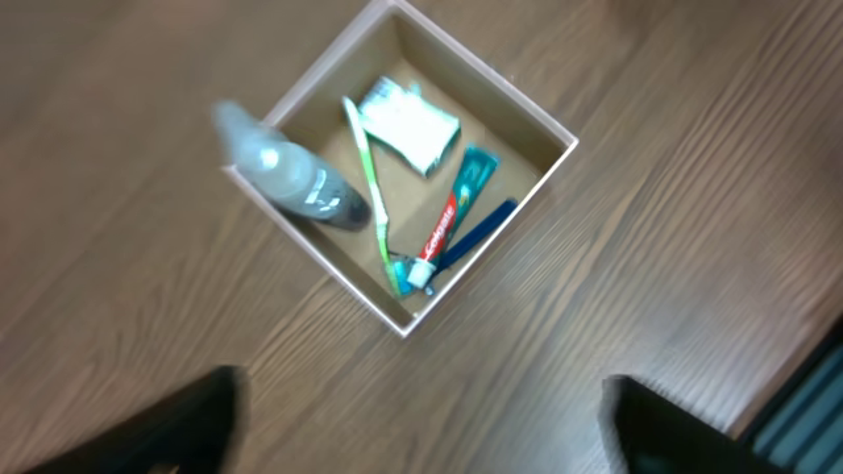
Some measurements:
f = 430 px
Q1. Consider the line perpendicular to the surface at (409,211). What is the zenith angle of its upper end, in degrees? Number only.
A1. 0

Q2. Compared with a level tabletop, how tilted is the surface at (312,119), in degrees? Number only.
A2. 88

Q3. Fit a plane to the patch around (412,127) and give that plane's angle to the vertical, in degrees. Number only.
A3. 88

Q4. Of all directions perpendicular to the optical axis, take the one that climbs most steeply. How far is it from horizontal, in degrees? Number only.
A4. 7

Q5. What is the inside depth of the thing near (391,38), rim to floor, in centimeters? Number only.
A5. 10

